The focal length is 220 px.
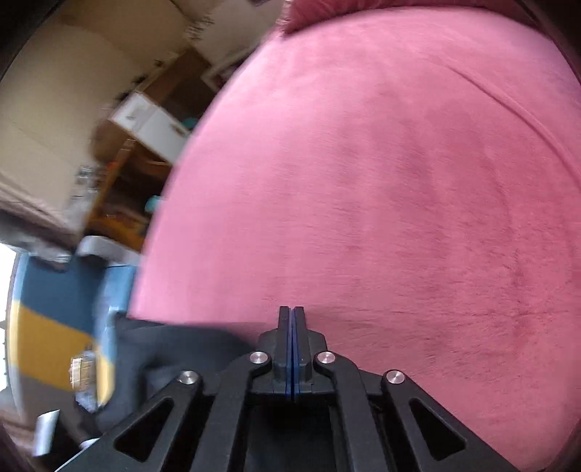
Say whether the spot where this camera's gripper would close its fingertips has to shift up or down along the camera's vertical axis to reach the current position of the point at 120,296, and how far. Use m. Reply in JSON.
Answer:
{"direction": "down", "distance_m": 0.128}

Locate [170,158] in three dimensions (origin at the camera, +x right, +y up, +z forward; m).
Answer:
(-0.714, 0.572, 1.136)

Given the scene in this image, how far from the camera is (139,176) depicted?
3.503ft

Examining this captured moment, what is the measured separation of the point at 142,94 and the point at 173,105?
21.27 inches

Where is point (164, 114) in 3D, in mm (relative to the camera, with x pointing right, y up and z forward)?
(-776, 868, 1048)

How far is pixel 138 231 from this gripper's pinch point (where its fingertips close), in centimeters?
132.6

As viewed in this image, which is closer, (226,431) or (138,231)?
(226,431)

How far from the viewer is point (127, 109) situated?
2.737ft

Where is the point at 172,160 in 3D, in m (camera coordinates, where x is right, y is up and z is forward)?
(-0.704, 0.559, 1.151)

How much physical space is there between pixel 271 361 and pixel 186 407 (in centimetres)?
3.5

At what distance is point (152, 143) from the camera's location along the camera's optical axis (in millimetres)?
1017

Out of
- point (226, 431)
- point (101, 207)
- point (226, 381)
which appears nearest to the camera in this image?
point (226, 431)

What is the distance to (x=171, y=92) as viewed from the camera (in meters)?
1.219

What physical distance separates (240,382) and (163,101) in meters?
1.850

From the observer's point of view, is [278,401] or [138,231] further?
[138,231]

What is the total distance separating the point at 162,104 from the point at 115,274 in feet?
4.223

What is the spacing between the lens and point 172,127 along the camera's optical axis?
111.5 cm

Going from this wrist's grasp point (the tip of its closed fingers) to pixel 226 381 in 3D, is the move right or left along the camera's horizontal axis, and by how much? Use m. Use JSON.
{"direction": "left", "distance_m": 0.021}

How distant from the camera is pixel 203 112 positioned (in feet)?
5.016

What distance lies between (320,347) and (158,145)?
1414mm

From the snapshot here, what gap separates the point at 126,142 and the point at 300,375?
1446 millimetres

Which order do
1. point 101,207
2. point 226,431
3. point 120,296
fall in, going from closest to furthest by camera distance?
point 226,431
point 120,296
point 101,207

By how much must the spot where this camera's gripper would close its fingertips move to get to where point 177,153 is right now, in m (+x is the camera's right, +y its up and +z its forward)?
(-0.688, 0.656, 1.047)

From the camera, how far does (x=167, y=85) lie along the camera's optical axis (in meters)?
1.124

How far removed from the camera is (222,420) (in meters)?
0.046

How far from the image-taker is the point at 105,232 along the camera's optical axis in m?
0.816
